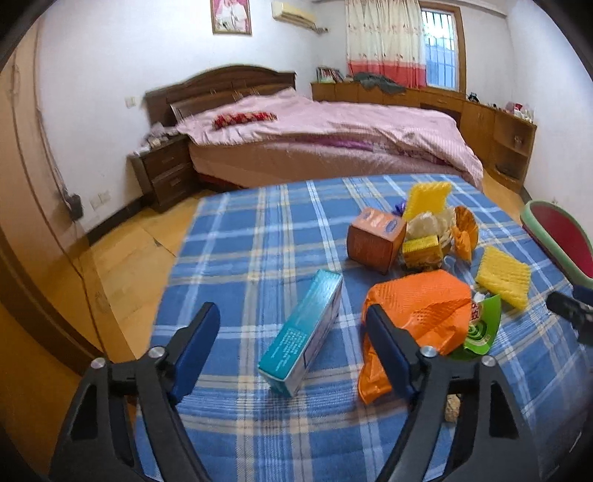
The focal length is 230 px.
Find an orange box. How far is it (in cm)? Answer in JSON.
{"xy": [375, 235], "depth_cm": 20.4}
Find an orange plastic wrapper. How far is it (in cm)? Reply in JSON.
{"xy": [466, 231], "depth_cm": 21.2}
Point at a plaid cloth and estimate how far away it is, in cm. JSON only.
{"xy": [254, 250], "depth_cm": 27.0}
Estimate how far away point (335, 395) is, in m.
0.136
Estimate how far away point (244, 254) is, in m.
0.265
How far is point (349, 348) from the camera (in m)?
0.165
